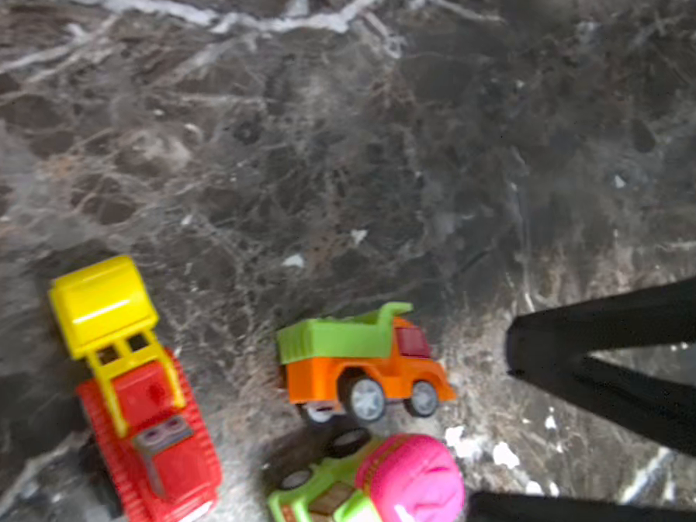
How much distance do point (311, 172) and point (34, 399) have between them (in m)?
0.118

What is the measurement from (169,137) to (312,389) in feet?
0.290

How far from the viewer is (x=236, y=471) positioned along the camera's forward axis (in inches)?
6.30

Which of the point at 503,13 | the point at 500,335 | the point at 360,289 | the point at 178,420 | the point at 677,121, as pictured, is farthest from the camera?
the point at 677,121

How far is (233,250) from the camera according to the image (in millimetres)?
172

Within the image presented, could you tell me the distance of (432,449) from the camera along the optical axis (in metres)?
0.163

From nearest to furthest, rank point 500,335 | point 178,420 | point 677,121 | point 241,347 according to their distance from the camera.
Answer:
point 178,420
point 241,347
point 500,335
point 677,121

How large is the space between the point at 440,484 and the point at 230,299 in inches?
3.19

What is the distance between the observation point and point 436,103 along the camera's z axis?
0.234 meters

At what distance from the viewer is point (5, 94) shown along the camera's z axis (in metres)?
0.138

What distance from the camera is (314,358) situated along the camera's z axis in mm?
157

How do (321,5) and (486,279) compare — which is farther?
(486,279)

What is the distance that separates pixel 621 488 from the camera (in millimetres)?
258

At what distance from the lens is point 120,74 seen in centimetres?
16.0

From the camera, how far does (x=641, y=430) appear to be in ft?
0.465

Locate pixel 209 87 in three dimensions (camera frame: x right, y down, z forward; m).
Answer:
(-0.048, -0.056, 0.177)

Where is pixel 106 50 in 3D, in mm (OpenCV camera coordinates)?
(-77, -63, 158)

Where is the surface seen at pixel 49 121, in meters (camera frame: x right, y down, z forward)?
(-0.090, -0.040, 0.144)

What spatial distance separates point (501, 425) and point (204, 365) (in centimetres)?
12.6

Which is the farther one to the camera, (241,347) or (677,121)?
(677,121)

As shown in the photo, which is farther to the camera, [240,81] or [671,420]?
[240,81]

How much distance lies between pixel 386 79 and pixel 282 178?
6.3cm

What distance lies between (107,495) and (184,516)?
0.032 metres
